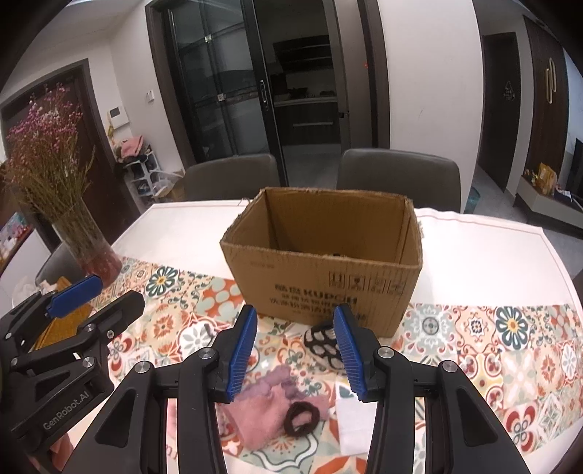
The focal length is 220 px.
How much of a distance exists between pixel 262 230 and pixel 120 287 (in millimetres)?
433

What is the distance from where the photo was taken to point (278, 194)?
1.161ft

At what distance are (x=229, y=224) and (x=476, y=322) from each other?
1.947ft

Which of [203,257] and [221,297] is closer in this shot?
[221,297]

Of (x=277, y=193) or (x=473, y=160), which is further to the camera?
(x=473, y=160)

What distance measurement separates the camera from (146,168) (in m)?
1.498

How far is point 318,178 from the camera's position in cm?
235.7

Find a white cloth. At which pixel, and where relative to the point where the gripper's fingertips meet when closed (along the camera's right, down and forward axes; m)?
(355, 426), offset (0.073, 0.177, 0.076)

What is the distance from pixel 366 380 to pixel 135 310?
13.7cm

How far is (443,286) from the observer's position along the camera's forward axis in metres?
0.334

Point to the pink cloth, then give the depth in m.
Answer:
(258,408), 0.223 m

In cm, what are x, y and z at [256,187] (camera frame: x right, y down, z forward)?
(-11.8, -19.6, 66.8)

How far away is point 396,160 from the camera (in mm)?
545

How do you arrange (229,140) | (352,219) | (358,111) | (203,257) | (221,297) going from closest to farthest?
(352,219)
(221,297)
(203,257)
(358,111)
(229,140)

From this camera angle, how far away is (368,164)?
0.570 meters

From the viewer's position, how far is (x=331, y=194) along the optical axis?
0.325 metres

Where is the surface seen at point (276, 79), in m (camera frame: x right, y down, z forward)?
(-0.281, -2.655, 2.730)

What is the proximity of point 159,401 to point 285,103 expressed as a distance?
11.284 feet

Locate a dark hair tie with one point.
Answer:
(300, 419)

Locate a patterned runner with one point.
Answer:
(510, 346)

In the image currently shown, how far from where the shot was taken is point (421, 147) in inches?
41.64
